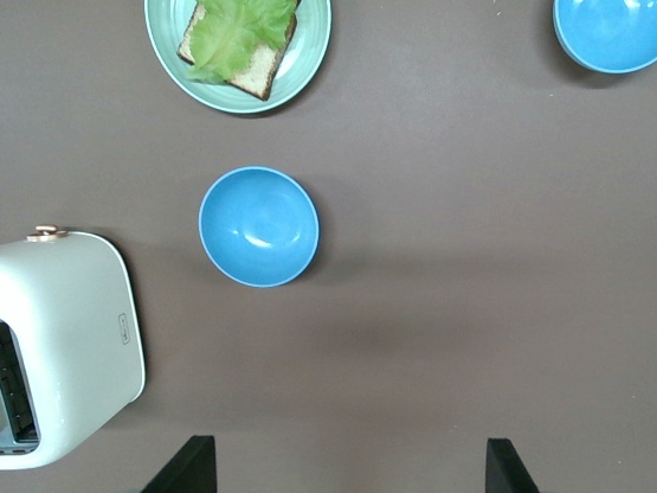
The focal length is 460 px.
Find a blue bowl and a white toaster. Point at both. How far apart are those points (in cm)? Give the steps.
Blue bowl: at (258, 218), depth ≈ 55.5 cm
White toaster: at (72, 360), depth ≈ 46.4 cm
Offset in the image plane ≈ 22.7 cm
Depth offset = 55.5 − 46.4 = 9.1 cm
Straight-line distance = √(offset in the image plane² + depth offset²) = √(22.7² + 9.1²) = 24.5 cm
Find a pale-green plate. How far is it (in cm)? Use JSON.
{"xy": [169, 2], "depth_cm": 49.7}
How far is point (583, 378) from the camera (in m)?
0.594
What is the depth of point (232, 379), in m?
0.612
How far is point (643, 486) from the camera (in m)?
0.628
